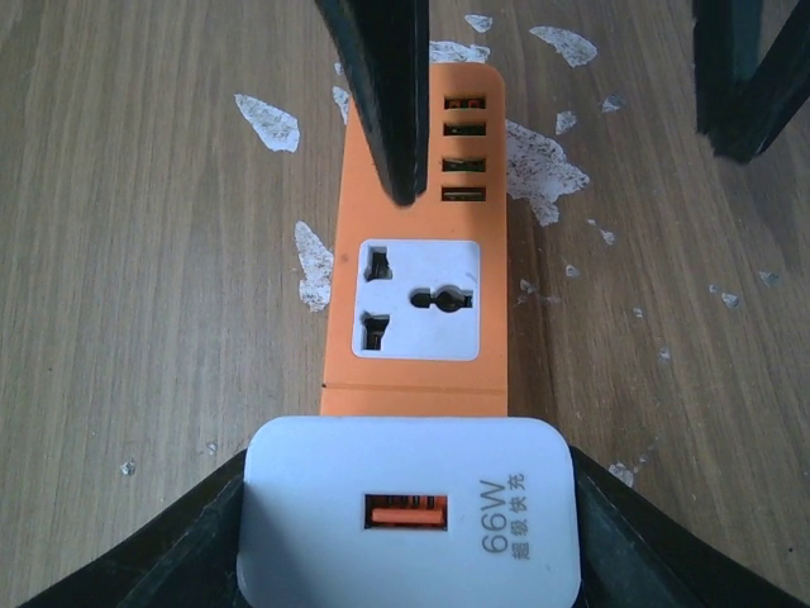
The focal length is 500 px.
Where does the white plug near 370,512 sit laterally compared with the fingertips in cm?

left 0.6 cm

